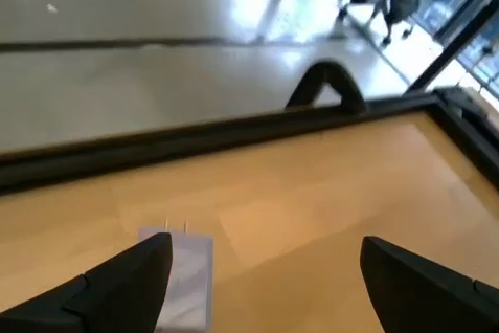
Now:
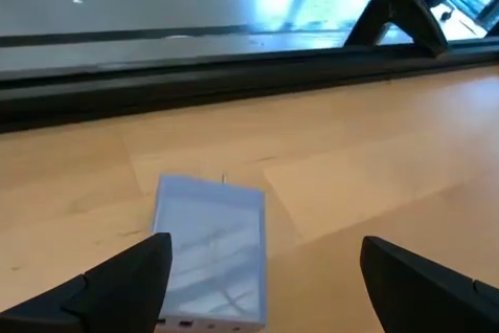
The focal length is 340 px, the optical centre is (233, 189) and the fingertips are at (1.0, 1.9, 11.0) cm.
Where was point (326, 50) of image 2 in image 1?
[271, 116]
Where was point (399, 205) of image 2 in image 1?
[318, 237]
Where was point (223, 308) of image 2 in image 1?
[175, 319]
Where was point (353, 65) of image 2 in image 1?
[291, 124]
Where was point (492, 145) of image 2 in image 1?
[399, 184]
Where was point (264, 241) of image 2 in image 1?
[211, 272]
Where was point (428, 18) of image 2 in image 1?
[350, 83]
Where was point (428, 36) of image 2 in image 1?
[351, 99]
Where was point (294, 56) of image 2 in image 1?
[246, 121]
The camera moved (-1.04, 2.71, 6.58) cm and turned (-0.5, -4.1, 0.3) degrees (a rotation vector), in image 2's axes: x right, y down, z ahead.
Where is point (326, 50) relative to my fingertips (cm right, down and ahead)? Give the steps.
In image 1: (271, 116)
Lens distortion: small
With the camera's turn undone = (271, 116) rotated by (0.5, 4.1, -0.3) degrees = (296, 112)
Disparity in y = 112 - 50 = 62 px
Pixels from centre = 112 - 189 = -77 px
Depth = (focal length · move down - pixels from centre · move ahead) / disparity = (340 · 2.71 - (-77) · 6.58) / 62 = (921.4 - (-506.66)) / 62 = 1428.06 / 62 = 23.0 cm
Right of the camera = (x - centre x) · depth / focal length = (326 - 233) · 23.0 / 340 = 6.3 cm
Down from the camera = (y - centre y) · depth / focal length = (50 - 189) · 23.0 / 340 = -9.4 cm
Offset = (right, down, depth) - fingertips = (6.3, -9.4, 23.0) - (1.0, 1.9, 11.0) = (5.3, -11.3, 12.0) cm
Between the fingers? no
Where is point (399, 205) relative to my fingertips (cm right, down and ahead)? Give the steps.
In image 1: (318, 237)
Lens distortion: small
With the camera's turn undone = (318, 237) rotated by (0.5, 4.1, -0.3) degrees = (344, 234)
Disparity in x = 344 - 399 = -55 px
Pixels from centre = 344 - 233 = 111 px
Depth = (focal length · move right - pixels from centre · move ahead) / disparity = (340 · (-1.04) - 111 · 6.58) / (-55) = (-353.6 - 730.38) / (-55) = -1083.98 / (-55) = 19.7 cm
Right of the camera = (x - centre x) · depth / focal length = (399 - 233) · 19.7 / 340 = 9.6 cm
Down from the camera = (y - centre y) · depth / focal length = (205 - 189) · 19.7 / 340 = 0.9 cm
Offset = (right, down, depth) - fingertips = (9.6, 0.9, 19.7) - (1.0, 1.9, 11.0) = (8.6, -1.0, 8.7) cm
Between the fingers? no
